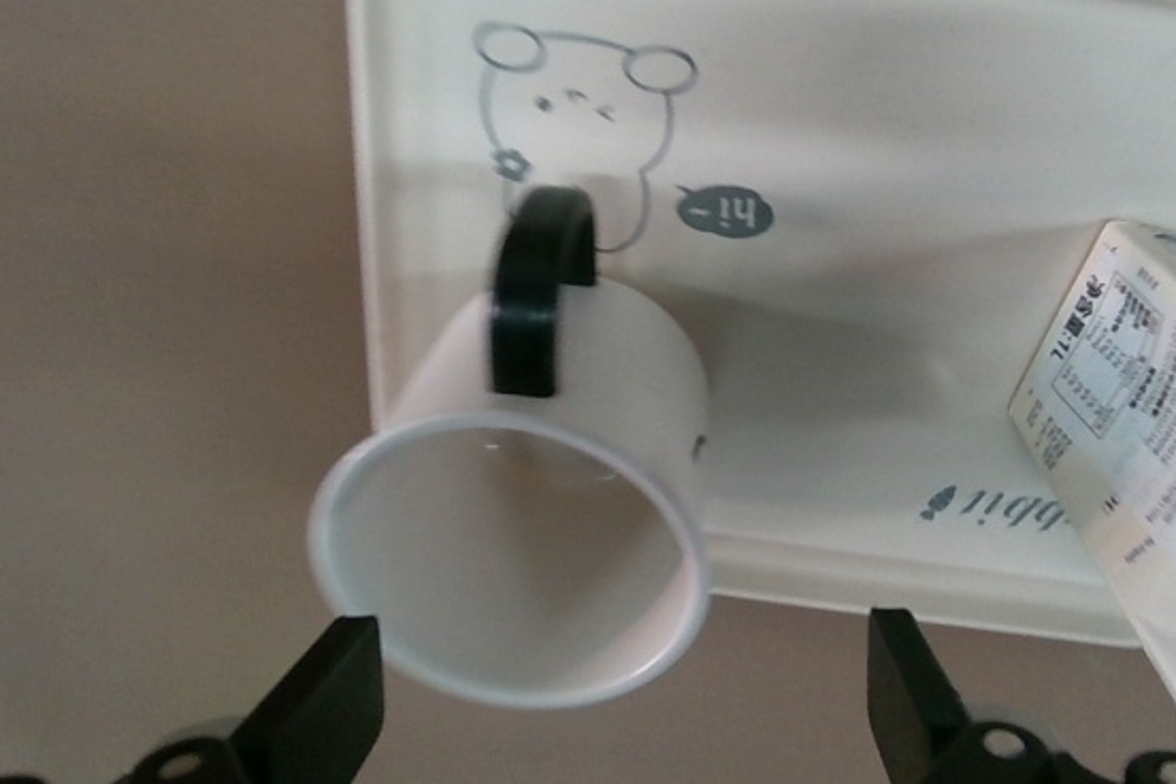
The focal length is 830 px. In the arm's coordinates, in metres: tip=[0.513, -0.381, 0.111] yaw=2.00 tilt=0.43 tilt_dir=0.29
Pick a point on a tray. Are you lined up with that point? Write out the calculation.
Tray: pixel (857, 150)
Where the gripper would land: (669, 339)
Gap right in the picture ≈ 0.054 m
Gap up in the picture ≈ 0.062 m
Picture right, in the arm's axes = (cos(yaw), sin(yaw)) = (cos(2.00), sin(2.00)) = (-0.416, 0.909)
Picture up, in the arm's axes = (-sin(yaw), cos(yaw)) = (-0.909, -0.416)
Move = gap right · picture right + gap up · picture up = 0.054 · (-0.416, 0.909) + 0.062 · (-0.909, -0.416) = (-0.079, 0.023) m
New position = tip + move = (0.513, -0.381) + (-0.079, 0.023) = (0.434, -0.358) m
Distance to move = √((-0.079)² + 0.023²) = 0.082 m
Lined up (within 0.02 m)? 0.082 ≥ 0.02, so no
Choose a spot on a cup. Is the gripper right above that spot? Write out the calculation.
Cup: pixel (574, 531)
Where the gripper would land: (669, 339)
Gap right in the picture ≈ -0.031 m
Gap up in the picture ≈ -0.056 m
Picture right, in the arm's axes = (cos(yaw), sin(yaw)) = (cos(2.00), sin(2.00)) = (-0.416, 0.909)
Picture up, in the arm's axes = (-sin(yaw), cos(yaw)) = (-0.909, -0.416)
Move = gap right · picture right + gap up · picture up = -0.031 · (-0.416, 0.909) + (-0.056) · (-0.909, -0.416) = (0.064, -0.005) m
New position = tip + move = (0.513, -0.381) + (0.064, -0.005) = (0.577, -0.386) m
Distance to move = √(0.064² + (-0.005)²) = 0.064 m
Lined up (within 0.02 m)? 0.064 ≥ 0.02, so no
